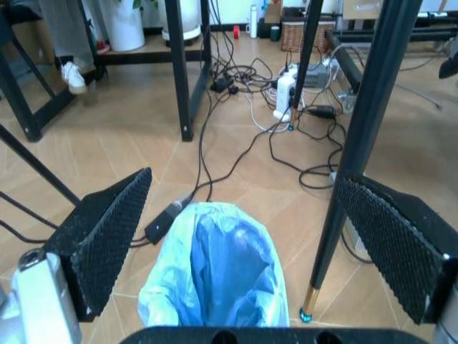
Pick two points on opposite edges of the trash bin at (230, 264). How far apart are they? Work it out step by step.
Real size ≈ 22.3 cm
Edge pixels: (155, 264), (280, 264)
Size in the image = 280 − 155 = 125 px
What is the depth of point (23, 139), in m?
1.27
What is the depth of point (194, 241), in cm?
48.8
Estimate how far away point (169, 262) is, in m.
0.42
